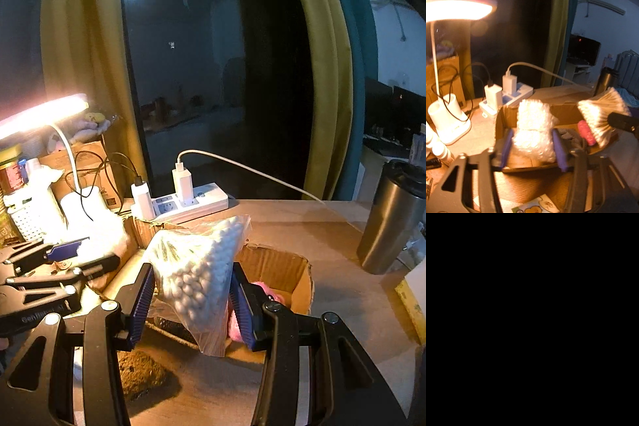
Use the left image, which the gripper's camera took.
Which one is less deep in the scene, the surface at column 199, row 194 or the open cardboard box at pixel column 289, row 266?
The open cardboard box at pixel column 289, row 266.
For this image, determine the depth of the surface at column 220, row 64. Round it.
59 cm.
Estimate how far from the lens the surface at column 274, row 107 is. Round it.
72 cm.
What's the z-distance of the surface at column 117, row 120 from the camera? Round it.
40 cm.
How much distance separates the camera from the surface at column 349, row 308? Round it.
21 cm.
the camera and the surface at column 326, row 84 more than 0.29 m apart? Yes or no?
Yes.
